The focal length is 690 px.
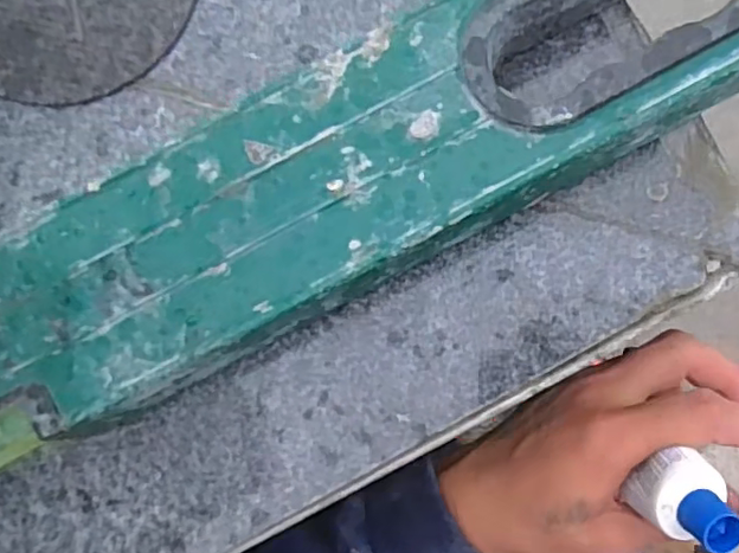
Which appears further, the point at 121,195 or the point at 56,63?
the point at 56,63

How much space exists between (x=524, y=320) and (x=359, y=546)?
150 mm

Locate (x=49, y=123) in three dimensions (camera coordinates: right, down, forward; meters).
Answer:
(-0.096, -0.045, 0.238)

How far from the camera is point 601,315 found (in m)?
0.193

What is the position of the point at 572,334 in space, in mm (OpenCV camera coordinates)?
(60, 17, 195)

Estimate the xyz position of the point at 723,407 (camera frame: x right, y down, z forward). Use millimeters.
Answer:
(136, 51, 243)

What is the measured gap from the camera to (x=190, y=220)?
0.199 m

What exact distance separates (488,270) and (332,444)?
0.069m

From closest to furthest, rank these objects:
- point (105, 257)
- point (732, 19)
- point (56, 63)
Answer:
1. point (732, 19)
2. point (105, 257)
3. point (56, 63)

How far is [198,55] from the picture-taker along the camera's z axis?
0.232 meters

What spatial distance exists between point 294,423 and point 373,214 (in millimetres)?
67

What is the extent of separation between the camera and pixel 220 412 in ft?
0.699

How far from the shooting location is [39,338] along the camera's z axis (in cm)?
20.3

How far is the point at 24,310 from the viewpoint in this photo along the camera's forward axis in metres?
0.205

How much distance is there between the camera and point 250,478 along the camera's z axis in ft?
0.682

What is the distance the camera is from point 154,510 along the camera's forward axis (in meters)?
0.212

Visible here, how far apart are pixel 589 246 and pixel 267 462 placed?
115 millimetres

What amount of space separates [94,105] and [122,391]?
0.094m

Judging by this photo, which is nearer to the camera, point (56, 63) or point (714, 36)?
point (714, 36)

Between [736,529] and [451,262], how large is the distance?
137mm

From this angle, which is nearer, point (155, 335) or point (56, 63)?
point (155, 335)

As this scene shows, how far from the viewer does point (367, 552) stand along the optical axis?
29.3cm

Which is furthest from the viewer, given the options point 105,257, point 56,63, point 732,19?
point 56,63
